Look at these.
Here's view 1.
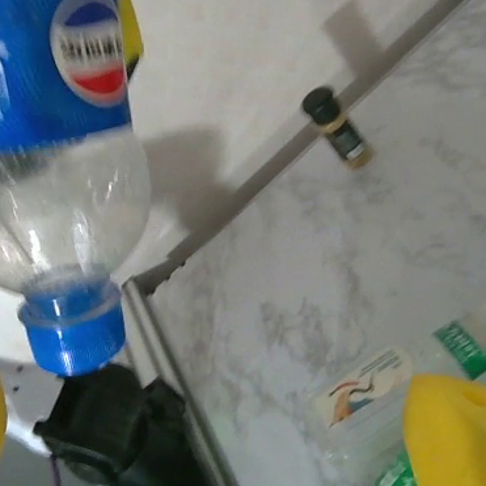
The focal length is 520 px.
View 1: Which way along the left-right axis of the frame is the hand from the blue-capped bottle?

Right.

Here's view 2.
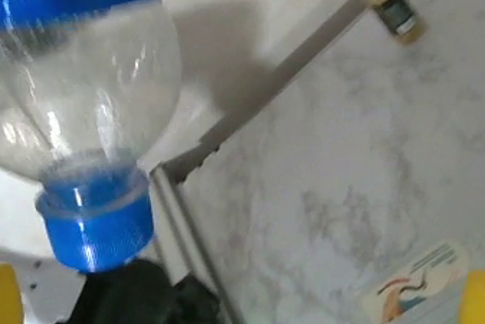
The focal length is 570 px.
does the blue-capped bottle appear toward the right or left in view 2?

Left.

